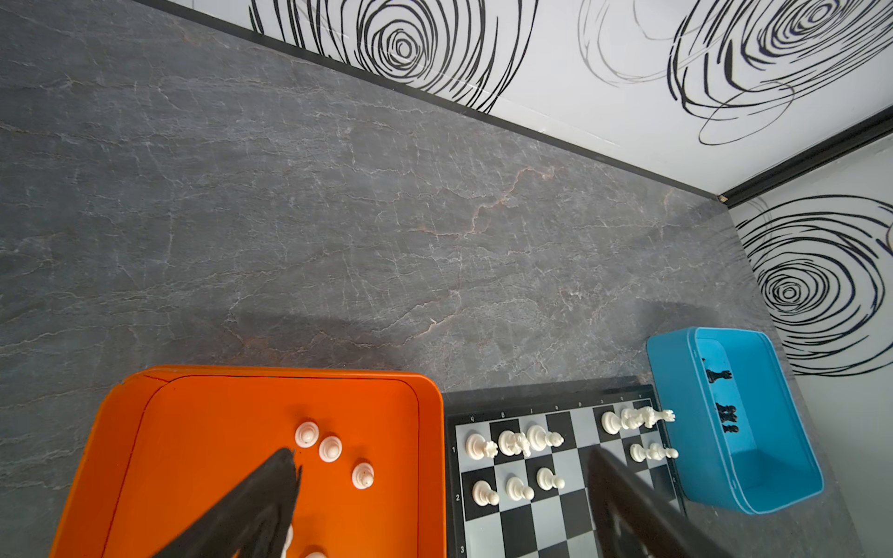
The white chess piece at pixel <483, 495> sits 240 mm from the camera.
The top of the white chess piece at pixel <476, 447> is 46 mm above the table.
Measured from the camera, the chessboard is 266 mm away.
